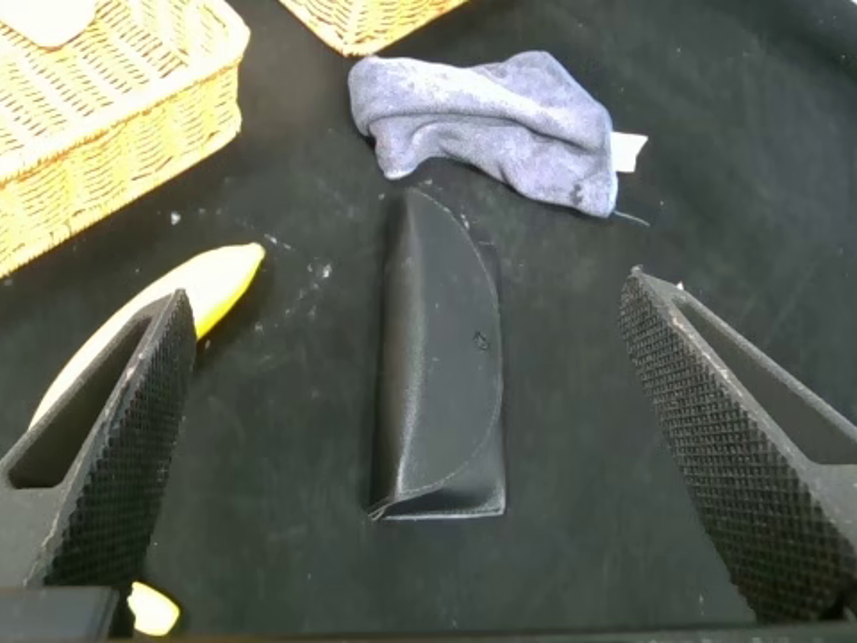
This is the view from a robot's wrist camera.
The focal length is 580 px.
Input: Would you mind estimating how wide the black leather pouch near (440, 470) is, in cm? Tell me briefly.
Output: Width-wise, the black leather pouch near (440, 470) comes in at 6.2 cm.
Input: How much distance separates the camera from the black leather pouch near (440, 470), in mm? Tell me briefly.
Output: The black leather pouch near (440, 470) appears at a camera distance of 262 mm.
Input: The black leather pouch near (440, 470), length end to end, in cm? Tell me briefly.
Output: The overall length of the black leather pouch near (440, 470) works out to 16.9 cm.
